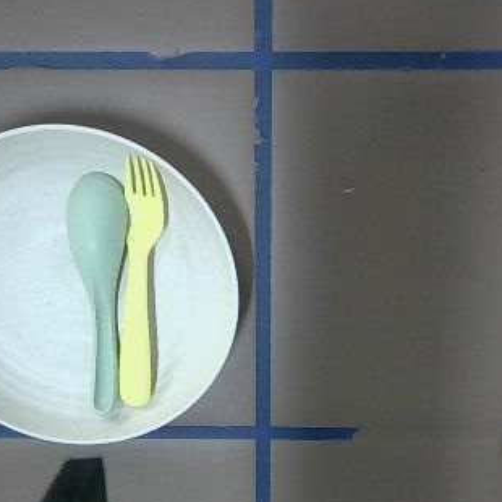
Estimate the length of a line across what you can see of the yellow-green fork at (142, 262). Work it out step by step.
Real span ≈ 15.5 cm
Edge pixels: (138, 407), (146, 159)
Apparent span = √((146 - 138)² + (407 - 159)²) = 248 px
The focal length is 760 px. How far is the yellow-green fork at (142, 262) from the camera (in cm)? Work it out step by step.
Distance = focal length · real span / apparent span = 760 · 15.5 / 248 = 47.5 cm
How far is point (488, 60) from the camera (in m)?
0.42
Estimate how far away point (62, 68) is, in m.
0.43
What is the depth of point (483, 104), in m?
0.43
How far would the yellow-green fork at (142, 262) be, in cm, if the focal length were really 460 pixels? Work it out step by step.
Distance = focal length · real span / apparent span = 460 · 15.5 / 248 = 28.8 cm
